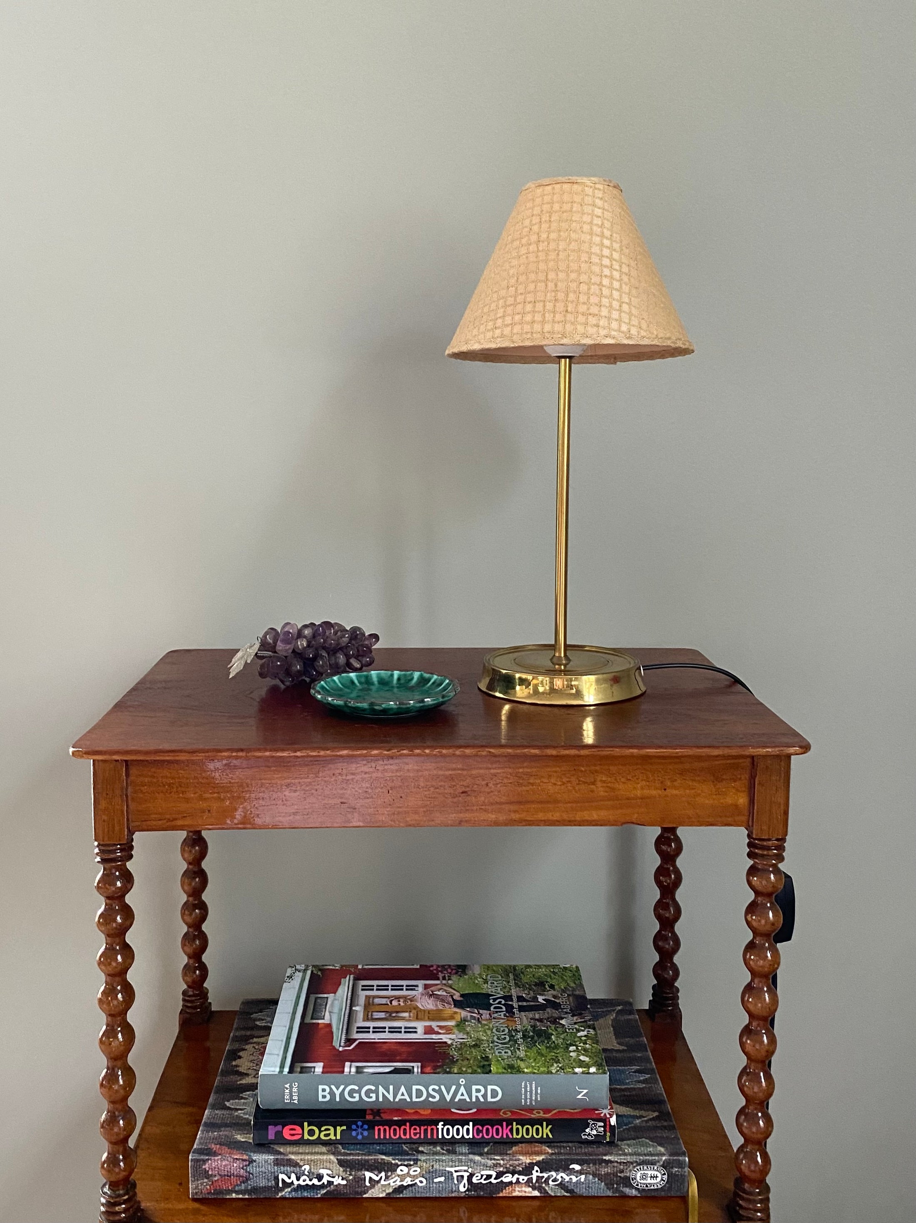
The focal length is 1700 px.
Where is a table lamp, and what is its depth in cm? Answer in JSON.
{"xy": [564, 322], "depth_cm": 116.9}
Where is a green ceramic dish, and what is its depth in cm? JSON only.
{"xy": [384, 692], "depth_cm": 127.2}
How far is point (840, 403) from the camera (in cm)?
148.5
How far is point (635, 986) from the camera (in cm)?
153.4
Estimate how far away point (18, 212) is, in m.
1.435
